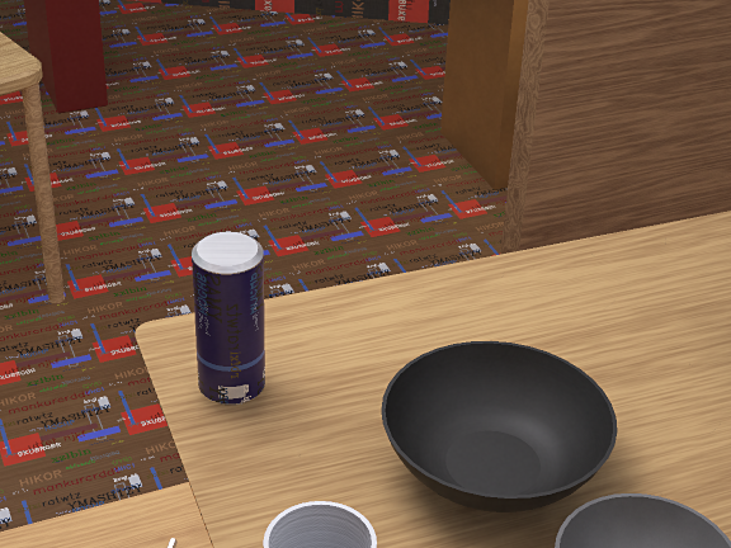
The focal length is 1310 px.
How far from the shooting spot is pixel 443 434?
39.70 inches

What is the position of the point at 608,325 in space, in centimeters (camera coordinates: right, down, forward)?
(21.2, 4.5, 113.8)

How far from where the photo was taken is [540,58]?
6.609 feet

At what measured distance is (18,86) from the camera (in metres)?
2.093

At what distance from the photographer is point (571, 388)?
1006mm

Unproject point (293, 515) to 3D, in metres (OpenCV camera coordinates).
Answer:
(-0.044, 0.150, 0.817)

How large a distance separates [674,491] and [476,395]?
0.168 meters

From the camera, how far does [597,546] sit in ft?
2.976

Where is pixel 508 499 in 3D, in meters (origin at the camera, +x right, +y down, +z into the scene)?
(0.097, 0.153, 0.889)

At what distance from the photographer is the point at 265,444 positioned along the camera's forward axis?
3.286 ft

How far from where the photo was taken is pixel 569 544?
0.889 m

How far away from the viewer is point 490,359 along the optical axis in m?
1.030

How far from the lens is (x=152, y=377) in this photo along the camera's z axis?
1.062 metres

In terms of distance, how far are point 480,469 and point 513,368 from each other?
9.2 centimetres
